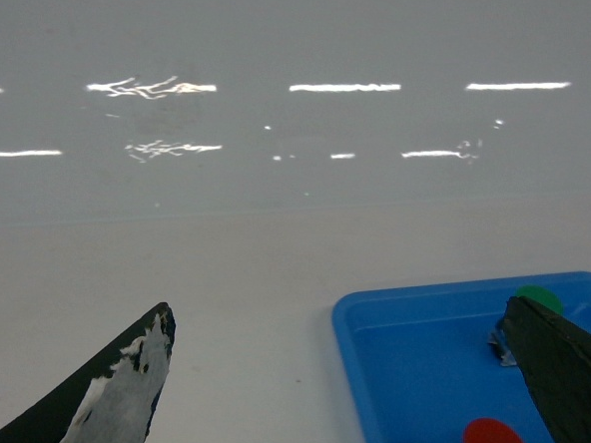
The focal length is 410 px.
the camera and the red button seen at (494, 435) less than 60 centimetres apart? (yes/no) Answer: yes
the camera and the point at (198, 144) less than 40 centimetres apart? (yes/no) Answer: no
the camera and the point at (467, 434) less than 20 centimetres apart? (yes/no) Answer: no
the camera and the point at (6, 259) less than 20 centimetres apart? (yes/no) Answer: no
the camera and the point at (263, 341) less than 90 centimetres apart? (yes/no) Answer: yes
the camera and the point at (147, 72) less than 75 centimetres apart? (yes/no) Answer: yes
